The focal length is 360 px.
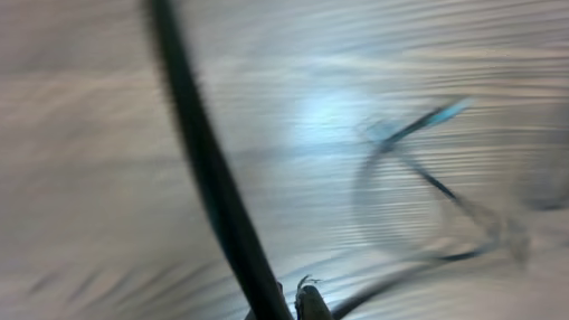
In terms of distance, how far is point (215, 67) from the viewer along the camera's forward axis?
29.9 centimetres

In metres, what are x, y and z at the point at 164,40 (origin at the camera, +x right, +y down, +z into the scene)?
(-0.095, -0.095, 0.297)

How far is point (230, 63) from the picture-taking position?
0.981 ft

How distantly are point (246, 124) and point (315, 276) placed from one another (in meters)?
0.14

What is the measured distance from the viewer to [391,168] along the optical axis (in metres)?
0.30

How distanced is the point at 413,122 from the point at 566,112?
0.14 metres

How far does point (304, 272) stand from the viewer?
30.5cm

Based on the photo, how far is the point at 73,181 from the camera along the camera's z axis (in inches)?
11.76

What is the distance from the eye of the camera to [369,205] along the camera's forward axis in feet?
1.00

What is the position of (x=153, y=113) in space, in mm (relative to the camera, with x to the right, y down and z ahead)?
(-105, -37, 299)

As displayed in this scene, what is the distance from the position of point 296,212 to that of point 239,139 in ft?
0.25

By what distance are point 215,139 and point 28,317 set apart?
21.5cm

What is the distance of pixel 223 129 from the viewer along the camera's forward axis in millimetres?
300

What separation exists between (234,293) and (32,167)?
7.60 inches

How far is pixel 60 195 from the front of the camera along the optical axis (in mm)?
299

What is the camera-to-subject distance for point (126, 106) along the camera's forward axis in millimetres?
298

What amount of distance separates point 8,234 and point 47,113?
0.10 meters

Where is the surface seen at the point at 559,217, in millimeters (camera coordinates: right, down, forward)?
(245, 51, 310)
